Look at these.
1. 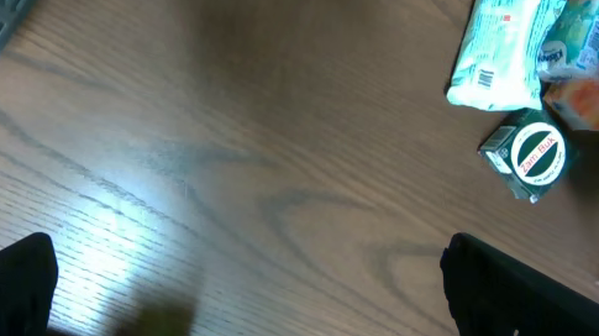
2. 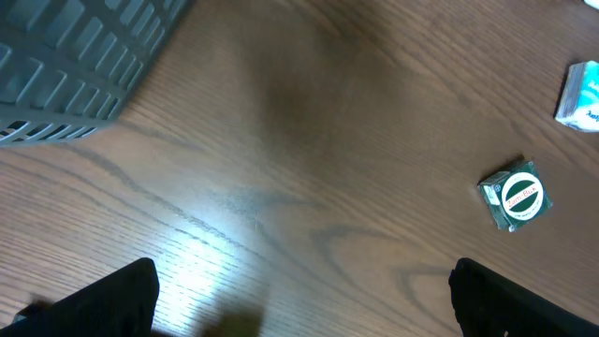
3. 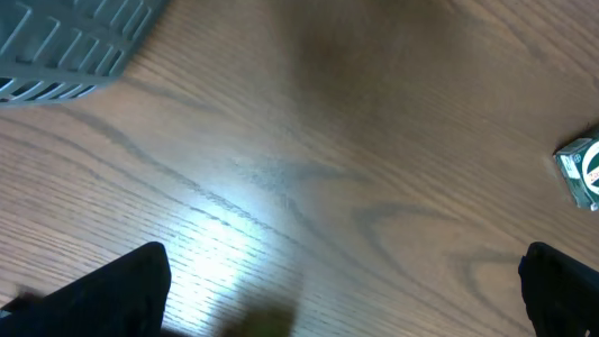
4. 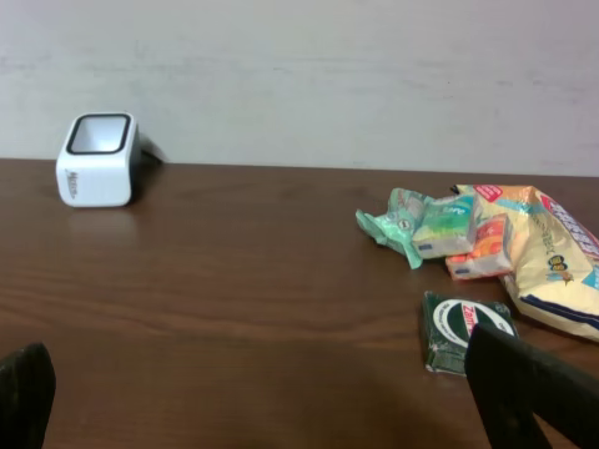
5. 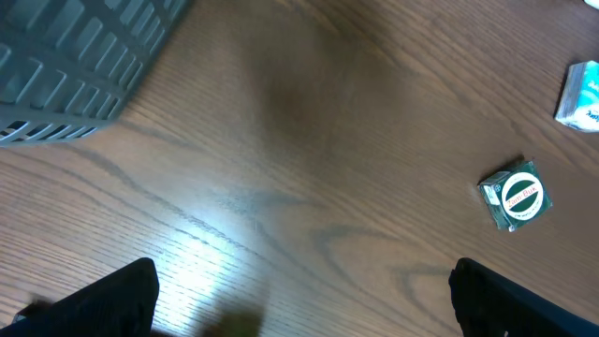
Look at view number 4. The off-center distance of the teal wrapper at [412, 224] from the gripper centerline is seventeen centimetres right.
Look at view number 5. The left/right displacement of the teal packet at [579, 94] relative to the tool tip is thirty-three centimetres right.
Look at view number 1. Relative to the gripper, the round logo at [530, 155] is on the right.
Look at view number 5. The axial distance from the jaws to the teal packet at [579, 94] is twenty-nine centimetres.
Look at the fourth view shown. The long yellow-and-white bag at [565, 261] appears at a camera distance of thirty-two centimetres.
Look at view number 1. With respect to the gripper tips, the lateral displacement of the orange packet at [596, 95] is thirty-one centimetres right.
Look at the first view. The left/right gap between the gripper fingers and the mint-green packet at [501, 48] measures twenty-two centimetres right.
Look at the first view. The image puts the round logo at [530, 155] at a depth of thirty-five centimetres.
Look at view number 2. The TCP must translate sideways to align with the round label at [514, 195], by twenty-five centimetres right.
